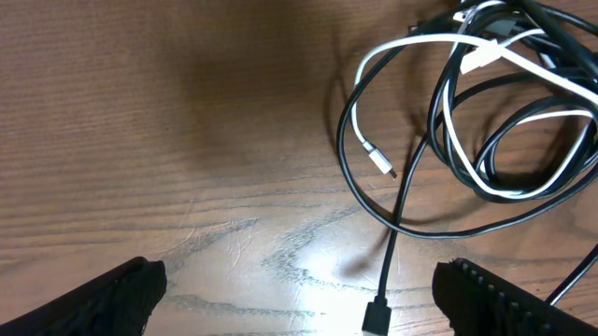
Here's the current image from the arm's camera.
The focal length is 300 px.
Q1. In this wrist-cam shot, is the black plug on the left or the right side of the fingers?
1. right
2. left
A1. 1

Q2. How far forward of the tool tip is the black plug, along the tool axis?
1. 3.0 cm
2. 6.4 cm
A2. 2

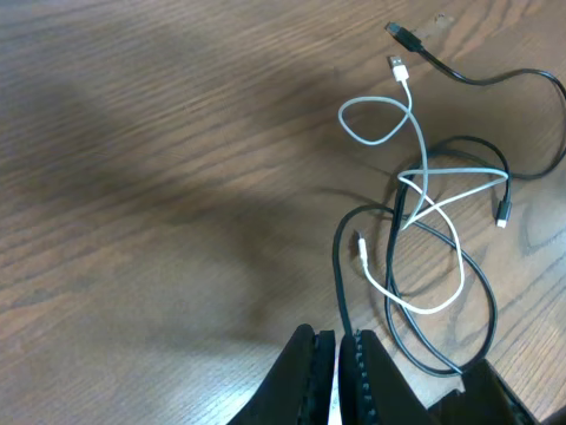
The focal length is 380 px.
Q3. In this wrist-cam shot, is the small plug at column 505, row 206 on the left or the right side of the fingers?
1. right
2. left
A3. 1

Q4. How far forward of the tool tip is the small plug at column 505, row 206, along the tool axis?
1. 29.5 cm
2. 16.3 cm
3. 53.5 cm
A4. 1

